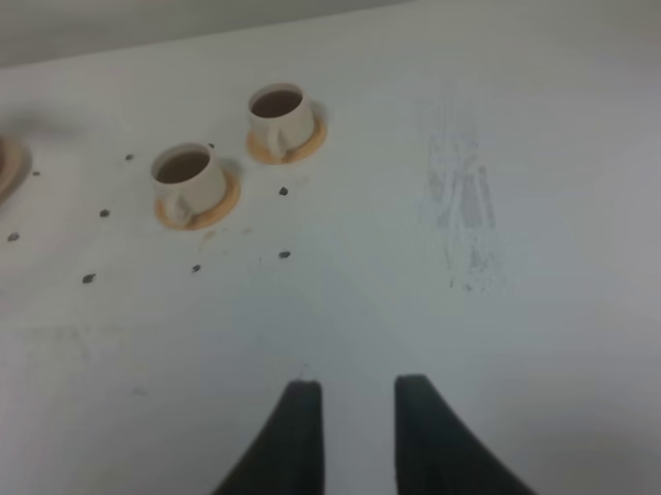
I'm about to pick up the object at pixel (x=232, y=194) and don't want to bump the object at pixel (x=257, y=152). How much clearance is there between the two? ~2.7 centimeters
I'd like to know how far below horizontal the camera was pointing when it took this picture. ~48°
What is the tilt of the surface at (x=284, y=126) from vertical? ~2°
